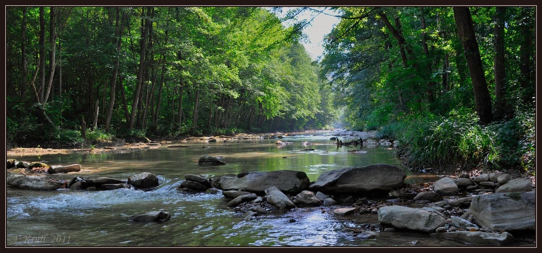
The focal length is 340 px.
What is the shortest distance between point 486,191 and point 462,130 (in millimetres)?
2859

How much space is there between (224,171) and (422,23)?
1166cm

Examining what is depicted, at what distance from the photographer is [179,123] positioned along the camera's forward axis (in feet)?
94.8

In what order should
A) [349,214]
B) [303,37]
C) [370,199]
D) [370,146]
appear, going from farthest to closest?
[370,146], [303,37], [370,199], [349,214]

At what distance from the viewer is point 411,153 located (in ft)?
32.4

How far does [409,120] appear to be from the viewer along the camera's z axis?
13383mm

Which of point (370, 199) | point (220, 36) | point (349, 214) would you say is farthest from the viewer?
point (220, 36)

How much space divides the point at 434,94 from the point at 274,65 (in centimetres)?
2713

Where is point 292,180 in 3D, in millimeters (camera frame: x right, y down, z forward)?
(427, 1059, 6723)

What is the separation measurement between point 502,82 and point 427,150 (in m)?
3.12

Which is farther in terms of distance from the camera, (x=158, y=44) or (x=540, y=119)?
(x=158, y=44)

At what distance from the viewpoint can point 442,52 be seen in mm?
14688

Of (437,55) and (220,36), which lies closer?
(437,55)

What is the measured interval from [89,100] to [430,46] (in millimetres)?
22805

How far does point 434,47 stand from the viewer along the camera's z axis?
15227 mm

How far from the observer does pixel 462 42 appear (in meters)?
9.27

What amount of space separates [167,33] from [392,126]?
1673 cm

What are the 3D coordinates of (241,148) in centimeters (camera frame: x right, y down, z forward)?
(-171, 126, 1969)

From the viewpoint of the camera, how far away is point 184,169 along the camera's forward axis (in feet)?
34.2

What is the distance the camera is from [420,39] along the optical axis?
48.3 ft

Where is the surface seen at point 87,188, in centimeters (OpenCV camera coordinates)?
(-388, 132, 727)

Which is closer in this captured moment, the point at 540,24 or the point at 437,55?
the point at 540,24

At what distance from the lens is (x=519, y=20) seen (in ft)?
29.6
